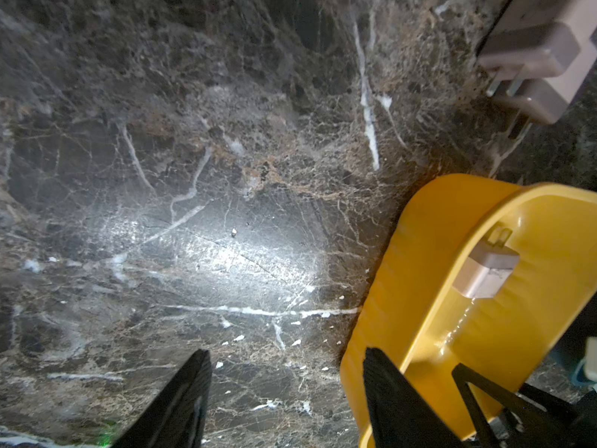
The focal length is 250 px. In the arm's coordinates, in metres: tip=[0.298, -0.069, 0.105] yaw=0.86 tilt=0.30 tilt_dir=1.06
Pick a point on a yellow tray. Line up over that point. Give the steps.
Yellow tray: at (572, 226)
Going straight down, the gripper lands at: (246, 242)
Offset right in the image ≈ 0.233 m
Offset up in the image ≈ 0.005 m
Image right, in the arm's axes = (cos(yaw), sin(yaw)) = (cos(0.86), sin(0.86)) = (0.652, 0.758)
Image up, in the arm's axes = (-sin(yaw), cos(yaw)) = (-0.758, 0.652)
Move = offset right · image right + offset up · image up = 0.233 · (0.652, 0.758) + 0.005 · (-0.758, 0.652) = (0.148, 0.180) m
Goal = tip + move = (0.298, -0.069) + (0.148, 0.180) = (0.446, 0.111) m
Length of the move = √(0.148² + 0.180²) = 0.233 m
Lined up to begin with (within 0.02 m)? 0.233 ≥ 0.02, so no
